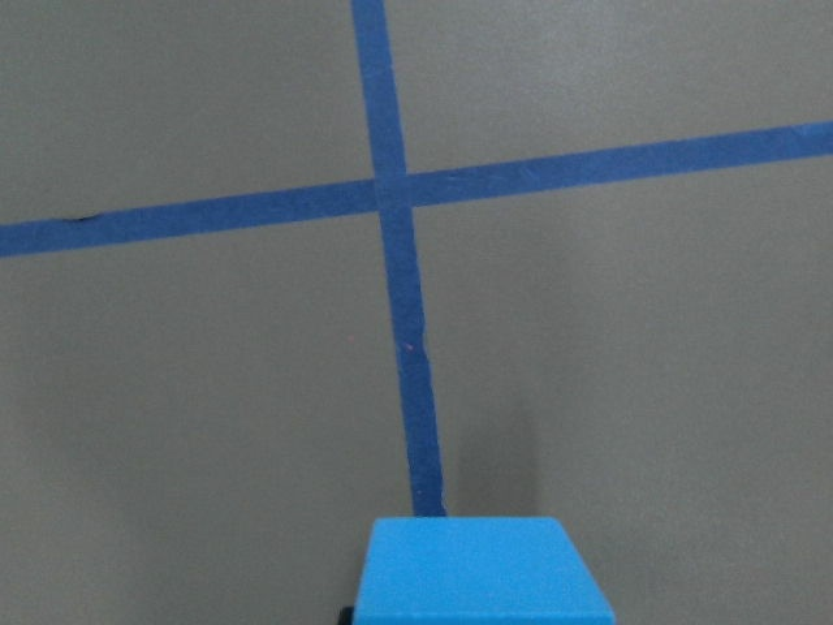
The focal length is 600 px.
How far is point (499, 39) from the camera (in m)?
0.182
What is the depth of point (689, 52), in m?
0.180
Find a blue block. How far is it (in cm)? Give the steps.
Location: (435, 569)
Edges: (365, 570), (587, 570)
Span in the image = 587 - 365 = 222 px
Physical span: about 4.6 cm
Distance from the camera = focal length * physical span / span in the image = 600 * 4.6 / 222 = 12.4 cm
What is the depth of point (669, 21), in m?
0.180
